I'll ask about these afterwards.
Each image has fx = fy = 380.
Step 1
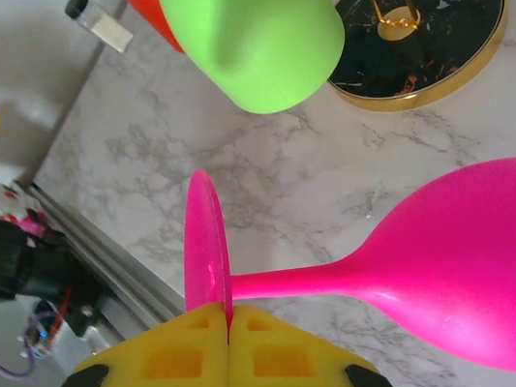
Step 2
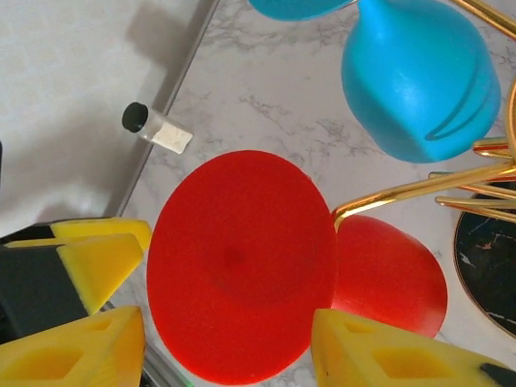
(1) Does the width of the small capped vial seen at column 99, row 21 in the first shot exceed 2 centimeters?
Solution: Yes
